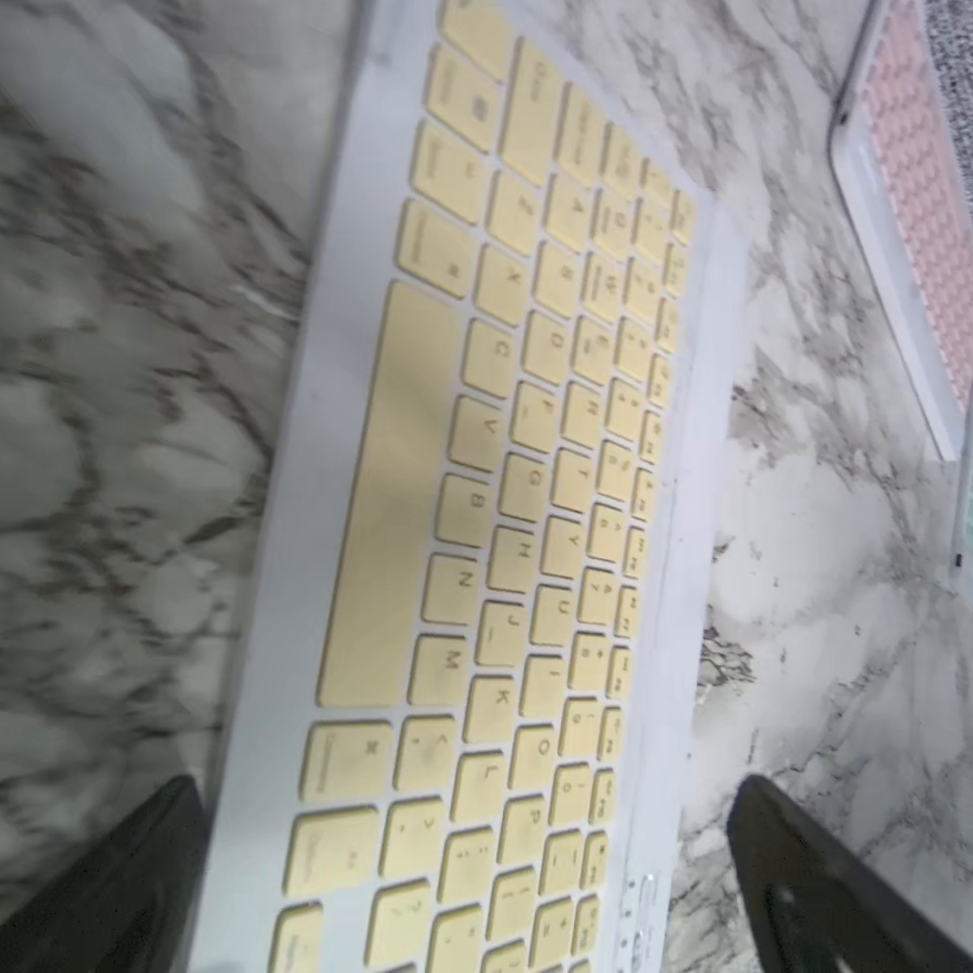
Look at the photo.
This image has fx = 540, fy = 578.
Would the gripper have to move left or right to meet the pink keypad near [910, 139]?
Hmm, right.
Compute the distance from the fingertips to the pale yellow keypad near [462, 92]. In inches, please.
Distance is 5.0 inches.
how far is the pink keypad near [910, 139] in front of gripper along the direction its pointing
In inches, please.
That'd be 8.7 inches.
